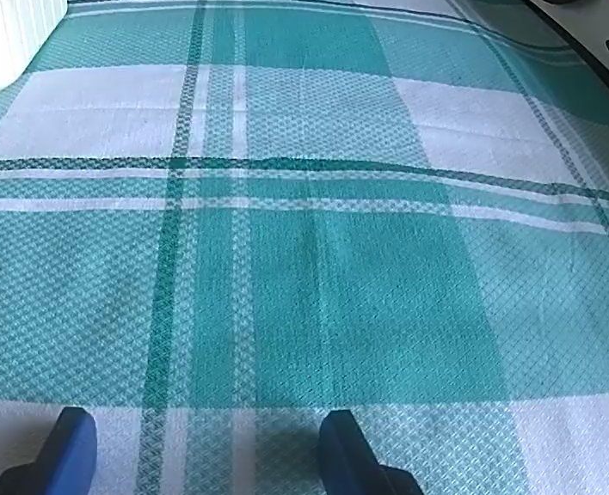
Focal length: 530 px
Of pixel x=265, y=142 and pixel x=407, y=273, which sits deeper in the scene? pixel x=265, y=142
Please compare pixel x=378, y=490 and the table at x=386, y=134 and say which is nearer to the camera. pixel x=378, y=490
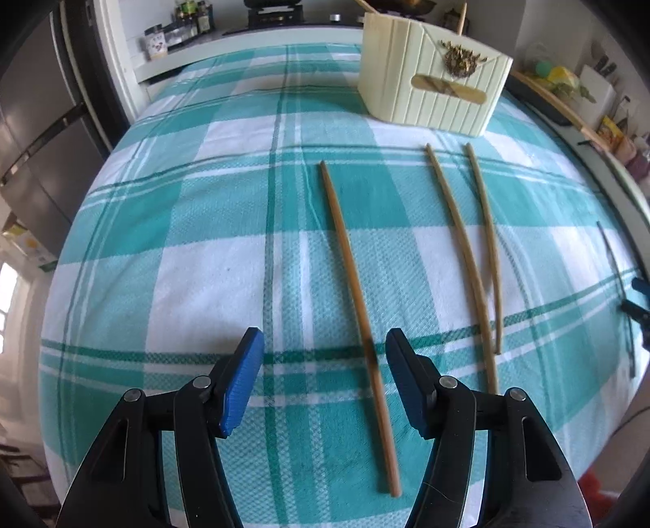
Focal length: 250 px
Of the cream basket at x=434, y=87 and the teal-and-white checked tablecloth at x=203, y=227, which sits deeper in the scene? cream basket
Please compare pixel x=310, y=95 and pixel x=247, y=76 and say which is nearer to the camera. pixel x=310, y=95
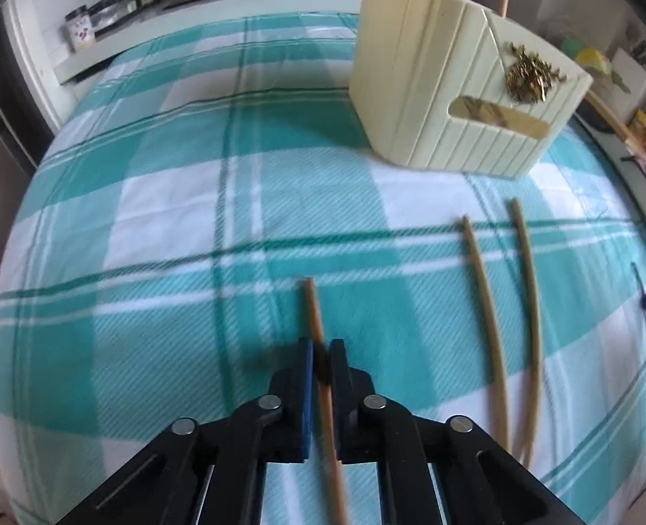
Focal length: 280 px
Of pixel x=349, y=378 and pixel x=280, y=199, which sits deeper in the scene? pixel x=280, y=199
